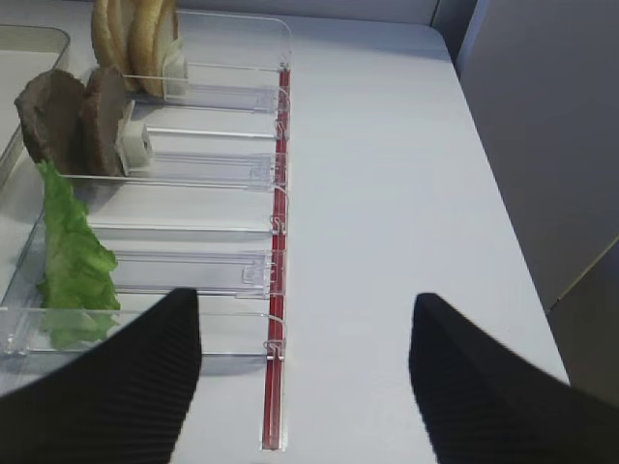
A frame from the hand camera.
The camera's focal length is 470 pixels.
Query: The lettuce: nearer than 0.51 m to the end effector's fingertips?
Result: yes
